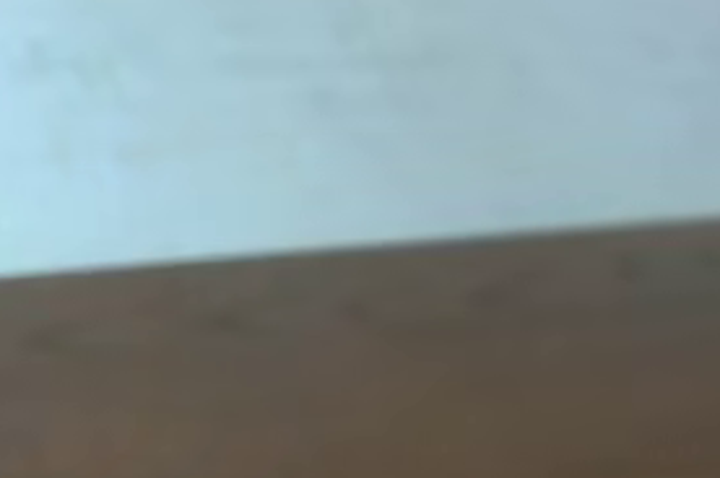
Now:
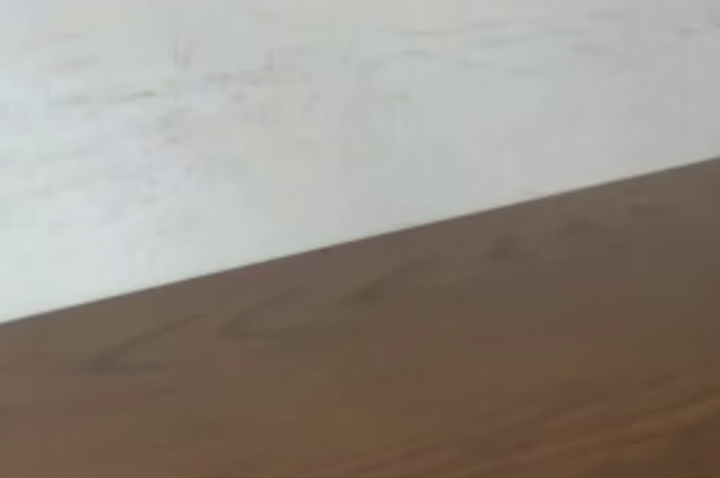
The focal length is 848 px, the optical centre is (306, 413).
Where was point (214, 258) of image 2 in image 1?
[340, 234]
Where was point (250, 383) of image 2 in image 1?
[363, 366]
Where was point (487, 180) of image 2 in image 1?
[624, 196]
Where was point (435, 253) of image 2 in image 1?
[560, 263]
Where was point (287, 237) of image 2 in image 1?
[414, 225]
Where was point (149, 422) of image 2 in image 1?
[262, 388]
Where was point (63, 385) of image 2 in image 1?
[182, 338]
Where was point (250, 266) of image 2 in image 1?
[374, 247]
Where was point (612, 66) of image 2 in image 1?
out of view
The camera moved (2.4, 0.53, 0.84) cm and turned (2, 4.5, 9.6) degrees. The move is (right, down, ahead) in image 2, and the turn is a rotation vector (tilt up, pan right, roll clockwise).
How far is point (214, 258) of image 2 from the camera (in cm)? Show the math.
Match in image 1: (340, 234)
Lens distortion: small
Without the rotation = (340, 234) rotated by (-2, -4.5, -9.6) degrees = (246, 267)
Shift in x = 246 - 214 = 32 px
Pixels from centre = 246 - 306 = -60 px
Depth = (focal length · move right - pixels from centre · move ahead) / shift = (848 · 2.4 - (-60) · 0.84) / 32 = (2035.2 - (-50.4)) / 32 = 2085.6 / 32 = 65.2 cm
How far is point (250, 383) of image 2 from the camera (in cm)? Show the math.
Match in image 1: (363, 366)
Lens distortion: small
Without the rotation = (363, 366) rotated by (-2, -4.5, -9.6) degrees = (290, 392)
Shift in x = 290 - 250 = 40 px
Pixels from centre = 290 - 306 = -16 px
Depth = (focal length · move right - pixels from centre · move ahead) / shift = (848 · 2.4 - (-16) · 0.84) / 40 = (2035.2 - (-13.44)) / 40 = 2048.64 / 40 = 51.2 cm
